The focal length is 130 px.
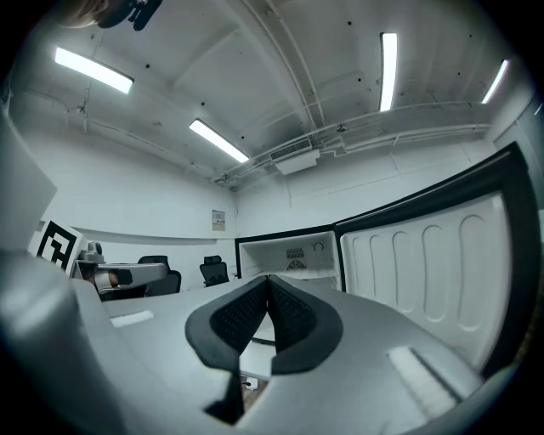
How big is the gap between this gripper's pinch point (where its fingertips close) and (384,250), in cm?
26.8

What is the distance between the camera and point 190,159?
246.7cm

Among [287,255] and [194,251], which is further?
[194,251]

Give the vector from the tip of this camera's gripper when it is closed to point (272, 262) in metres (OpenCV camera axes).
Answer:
(0.014, 0.215, 0.581)

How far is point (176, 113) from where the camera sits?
155.2 cm

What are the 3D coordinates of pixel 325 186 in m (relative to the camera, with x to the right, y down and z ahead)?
(1.252, -0.648, 2.770)

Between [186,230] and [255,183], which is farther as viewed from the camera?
[255,183]

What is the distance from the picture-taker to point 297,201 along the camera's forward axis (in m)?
3.06

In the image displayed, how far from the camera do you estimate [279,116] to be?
83.76 inches

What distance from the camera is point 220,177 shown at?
3127 mm

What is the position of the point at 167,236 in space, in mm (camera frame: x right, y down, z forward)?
(-2038, 428, 2095)

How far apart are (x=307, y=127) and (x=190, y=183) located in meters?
2.95

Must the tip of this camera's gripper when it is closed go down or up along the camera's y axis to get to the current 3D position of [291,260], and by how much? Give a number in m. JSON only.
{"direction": "down", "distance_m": 0.188}

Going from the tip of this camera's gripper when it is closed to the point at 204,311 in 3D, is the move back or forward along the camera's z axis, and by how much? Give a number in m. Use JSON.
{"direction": "back", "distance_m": 0.053}

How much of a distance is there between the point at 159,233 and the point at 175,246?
0.44 m

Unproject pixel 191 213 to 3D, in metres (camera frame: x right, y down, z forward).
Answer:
(-1.831, -0.026, 2.686)

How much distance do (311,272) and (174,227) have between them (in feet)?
9.05

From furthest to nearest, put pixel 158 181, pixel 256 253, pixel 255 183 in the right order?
pixel 255 183 > pixel 158 181 > pixel 256 253

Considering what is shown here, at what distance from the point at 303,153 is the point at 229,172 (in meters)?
1.85

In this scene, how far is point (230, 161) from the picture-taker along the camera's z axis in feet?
10.30

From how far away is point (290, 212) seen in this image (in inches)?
122.86

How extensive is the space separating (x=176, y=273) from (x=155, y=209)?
68.84 inches

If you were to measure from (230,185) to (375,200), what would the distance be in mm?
3899

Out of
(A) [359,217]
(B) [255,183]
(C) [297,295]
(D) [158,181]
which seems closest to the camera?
(C) [297,295]

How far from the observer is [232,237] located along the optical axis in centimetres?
367.2

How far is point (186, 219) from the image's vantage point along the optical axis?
2.55 metres
